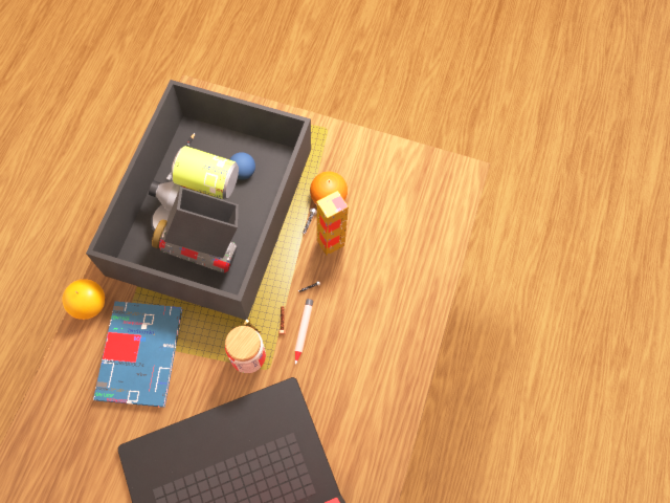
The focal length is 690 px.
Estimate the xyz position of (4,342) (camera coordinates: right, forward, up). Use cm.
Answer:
(-106.6, 221.9, -29.2)

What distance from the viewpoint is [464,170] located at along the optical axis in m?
1.469

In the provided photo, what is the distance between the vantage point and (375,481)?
1.228 meters

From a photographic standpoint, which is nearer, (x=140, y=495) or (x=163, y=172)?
(x=140, y=495)

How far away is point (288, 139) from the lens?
1453 mm

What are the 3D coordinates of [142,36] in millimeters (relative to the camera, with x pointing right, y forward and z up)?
(-750, 2684, 840)

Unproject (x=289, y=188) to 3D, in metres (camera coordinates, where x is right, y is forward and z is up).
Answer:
(-0.090, 1.363, 0.126)

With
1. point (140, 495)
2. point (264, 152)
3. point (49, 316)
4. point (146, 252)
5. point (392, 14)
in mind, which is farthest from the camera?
point (392, 14)

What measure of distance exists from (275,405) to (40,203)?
5.037 feet

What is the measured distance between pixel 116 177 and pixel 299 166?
4.150ft

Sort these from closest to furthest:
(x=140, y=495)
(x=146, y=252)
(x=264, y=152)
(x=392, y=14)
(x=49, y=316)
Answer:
1. (x=140, y=495)
2. (x=146, y=252)
3. (x=264, y=152)
4. (x=49, y=316)
5. (x=392, y=14)

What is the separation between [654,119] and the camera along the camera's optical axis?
2.591 meters

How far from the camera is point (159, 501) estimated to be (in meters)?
1.196

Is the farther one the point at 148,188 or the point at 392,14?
the point at 392,14

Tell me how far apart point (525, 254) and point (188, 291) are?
144.1cm

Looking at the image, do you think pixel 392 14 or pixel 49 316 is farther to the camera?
pixel 392 14

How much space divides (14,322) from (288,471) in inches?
55.77

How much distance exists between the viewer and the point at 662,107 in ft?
8.571

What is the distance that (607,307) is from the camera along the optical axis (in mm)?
2308

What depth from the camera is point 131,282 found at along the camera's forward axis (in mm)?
1343

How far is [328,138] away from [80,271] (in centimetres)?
121.9

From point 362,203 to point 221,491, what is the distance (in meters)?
0.624

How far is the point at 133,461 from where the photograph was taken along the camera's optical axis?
122.1cm
